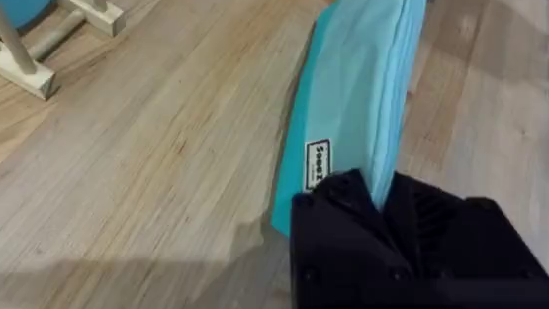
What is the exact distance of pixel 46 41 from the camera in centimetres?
24.5

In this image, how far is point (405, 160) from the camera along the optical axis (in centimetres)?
29.9

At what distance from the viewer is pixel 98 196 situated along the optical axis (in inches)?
8.93

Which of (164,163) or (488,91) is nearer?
(164,163)

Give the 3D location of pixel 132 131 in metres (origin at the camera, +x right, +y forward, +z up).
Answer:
(-0.096, 0.247, 0.016)

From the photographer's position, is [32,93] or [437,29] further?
[437,29]

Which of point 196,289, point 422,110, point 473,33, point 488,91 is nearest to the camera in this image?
point 196,289

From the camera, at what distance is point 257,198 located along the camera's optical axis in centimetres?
25.3

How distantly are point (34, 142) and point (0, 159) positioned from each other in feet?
0.07

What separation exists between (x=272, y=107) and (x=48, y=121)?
0.15 m

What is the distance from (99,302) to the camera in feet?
0.68

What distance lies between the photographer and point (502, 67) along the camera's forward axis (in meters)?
0.38

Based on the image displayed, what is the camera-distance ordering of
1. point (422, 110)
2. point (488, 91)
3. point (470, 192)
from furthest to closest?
point (488, 91) → point (422, 110) → point (470, 192)

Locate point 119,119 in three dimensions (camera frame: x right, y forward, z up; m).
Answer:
(-0.105, 0.248, 0.024)

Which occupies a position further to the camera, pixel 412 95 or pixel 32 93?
pixel 412 95

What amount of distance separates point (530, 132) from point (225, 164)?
308mm

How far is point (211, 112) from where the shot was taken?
268 millimetres

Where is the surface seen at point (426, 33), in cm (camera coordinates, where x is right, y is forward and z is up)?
(15.7, 36.7, 12.5)

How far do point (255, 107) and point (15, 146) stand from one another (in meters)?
0.16

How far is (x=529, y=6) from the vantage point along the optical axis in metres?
0.43

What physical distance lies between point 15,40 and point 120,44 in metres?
0.08

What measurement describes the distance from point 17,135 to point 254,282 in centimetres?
17.4

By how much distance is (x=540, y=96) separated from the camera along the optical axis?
1.236 feet
